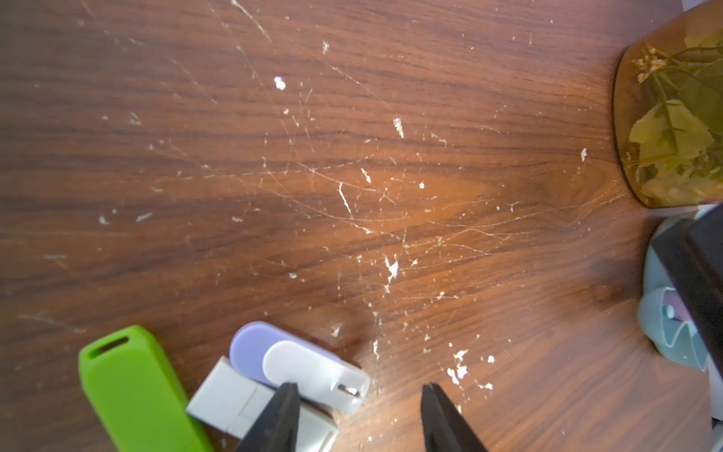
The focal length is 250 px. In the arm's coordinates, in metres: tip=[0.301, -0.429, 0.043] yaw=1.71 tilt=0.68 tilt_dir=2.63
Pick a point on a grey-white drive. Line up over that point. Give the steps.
Grey-white drive: at (230, 397)
Where the gripper would land: (348, 370)
Error right in the picture ≈ -0.045 m
Error up in the picture ≈ -0.001 m
Picture right, in the arm's axes = (cos(yaw), sin(yaw)) = (cos(1.71), sin(1.71)) = (-0.139, 0.990)
Picture up, in the arm's axes = (-sin(yaw), cos(yaw)) = (-0.990, -0.139)
Move = error right * picture right + error up * picture up = -0.045 * (-0.139, 0.990) + (-0.001) * (-0.990, -0.139) = (0.007, -0.044) m
Target = tip + move = (0.301, -0.429) + (0.007, -0.044) = (0.308, -0.473) m
Distance to move = sqrt(0.007^2 + (-0.044)^2) = 0.045 m
Lined up before the move (within 0.02 m)? 0.045 >= 0.02, so no
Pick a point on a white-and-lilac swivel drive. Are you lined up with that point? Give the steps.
White-and-lilac swivel drive: at (305, 368)
Where the gripper would land: (348, 370)
Error right in the picture ≈ -0.019 m
Error up in the picture ≈ 0.005 m
Picture right, in the arm's axes = (cos(yaw), sin(yaw)) = (cos(1.71), sin(1.71)) = (-0.139, 0.990)
Picture up, in the arm's axes = (-sin(yaw), cos(yaw)) = (-0.990, -0.139)
Move = error right * picture right + error up * picture up = -0.019 * (-0.139, 0.990) + 0.005 * (-0.990, -0.139) = (-0.002, -0.020) m
Target = tip + move = (0.301, -0.429) + (-0.002, -0.020) = (0.299, -0.449) m
Distance to move = sqrt((-0.002)^2 + (-0.020)^2) = 0.02010 m
Lined up (within 0.02 m)? 0.02010 >= 0.02, so no
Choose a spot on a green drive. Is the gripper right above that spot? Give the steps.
Green drive: at (133, 391)
Where the gripper would land: (348, 370)
Error right in the picture ≈ -0.072 m
Error up in the picture ≈ 0.007 m, after correcting for the viewing angle (in raw pixels, the point is below the landing spot)
Picture right, in the arm's axes = (cos(yaw), sin(yaw)) = (cos(1.71), sin(1.71)) = (-0.139, 0.990)
Picture up, in the arm's axes = (-sin(yaw), cos(yaw)) = (-0.990, -0.139)
Move = error right * picture right + error up * picture up = -0.072 * (-0.139, 0.990) + 0.007 * (-0.990, -0.139) = (0.003, -0.072) m
Target = tip + move = (0.301, -0.429) + (0.003, -0.072) = (0.304, -0.501) m
Distance to move = sqrt(0.003^2 + (-0.072)^2) = 0.072 m
Lined up (within 0.02 m)? 0.072 >= 0.02, so no
